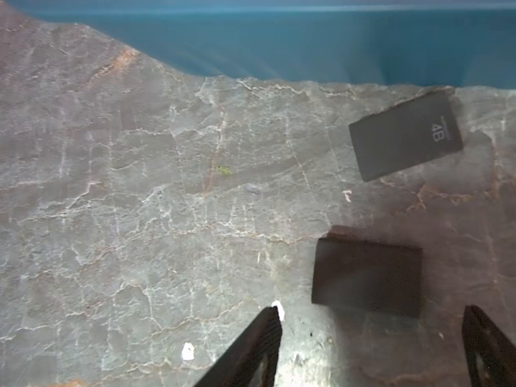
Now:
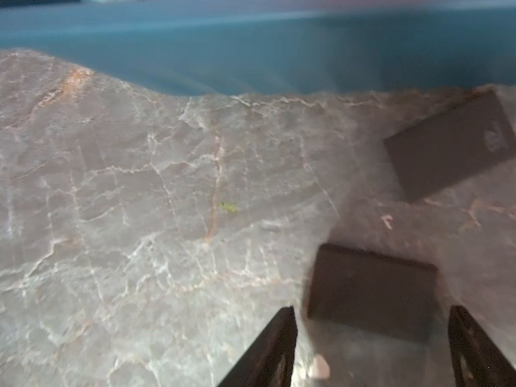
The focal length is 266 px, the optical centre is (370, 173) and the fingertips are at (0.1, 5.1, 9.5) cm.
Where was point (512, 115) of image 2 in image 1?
[463, 114]
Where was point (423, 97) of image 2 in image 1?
[390, 93]
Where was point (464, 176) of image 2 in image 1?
[416, 163]
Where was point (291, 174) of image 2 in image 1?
[275, 147]
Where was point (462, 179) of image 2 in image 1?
[414, 165]
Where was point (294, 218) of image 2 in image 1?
[273, 184]
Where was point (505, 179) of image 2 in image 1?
[451, 169]
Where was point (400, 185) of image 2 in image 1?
[358, 164]
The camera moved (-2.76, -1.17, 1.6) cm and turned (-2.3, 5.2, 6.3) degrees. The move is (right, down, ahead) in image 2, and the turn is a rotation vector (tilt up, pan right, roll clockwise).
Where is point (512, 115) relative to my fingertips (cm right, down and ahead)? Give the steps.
In image 1: (463, 114)
Lens distortion: small
Without the rotation = (463, 114) rotated by (2.3, -5.2, -6.3) degrees = (430, 96)
Parallax in x = 430 - 512 = -82 px
Pixels from centre = 430 - 370 = 60 px
Depth = (focal length · move right - pixels from centre · move ahead) / parallax = (266 · (-2.76) - 60 · 1.6) / (-82) = (-734.16 - 96) / (-82) = -830.16 / (-82) = 10.1 cm
Right of the camera ≈ 5.4 cm
Down from the camera ≈ -2.0 cm
From the fingertips = (right, down, depth) - fingertips = (5.4, -2.0, 10.1) - (0.1, 5.1, 9.5) = (5.3, -7.1, 0.6) cm
Between the fingers? no
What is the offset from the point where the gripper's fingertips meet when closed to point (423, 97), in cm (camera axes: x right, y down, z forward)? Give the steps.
In image 1: (390, 93)
Lens distortion: small
Without the rotation = (390, 93) rotated by (2.3, -5.2, -6.3) degrees = (356, 81)
Parallax in x = 356 - 423 = -67 px
Pixels from centre = 356 - 370 = -14 px
Depth = (focal length · move right - pixels from centre · move ahead) / parallax = (266 · (-2.76) - (-14) · 1.6) / (-67) = (-734.16 - (-22.4)) / (-67) = -711.76 / (-67) = 10.6 cm
Right of the camera ≈ 2.1 cm
Down from the camera ≈ -2.8 cm
From the fingertips = (right, down, depth) - fingertips = (2.1, -2.8, 10.6) - (0.1, 5.1, 9.5) = (2.0, -7.9, 1.1) cm
Between the fingers? no
